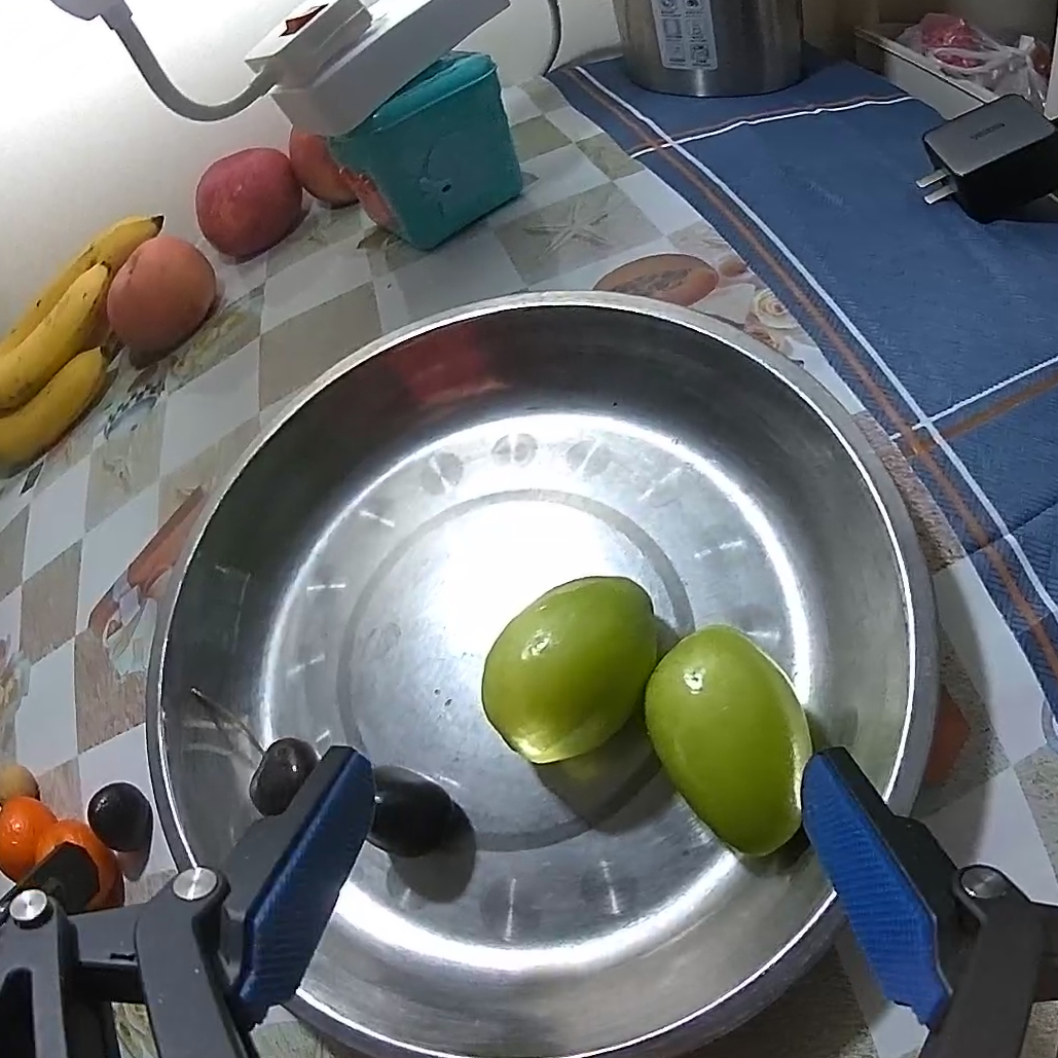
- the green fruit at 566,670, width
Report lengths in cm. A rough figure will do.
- 5 cm
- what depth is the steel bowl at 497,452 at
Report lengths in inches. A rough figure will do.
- 9 in
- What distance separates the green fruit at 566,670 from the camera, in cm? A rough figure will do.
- 15 cm
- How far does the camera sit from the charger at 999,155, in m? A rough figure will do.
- 0.19 m
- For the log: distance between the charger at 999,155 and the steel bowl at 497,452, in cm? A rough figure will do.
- 27 cm
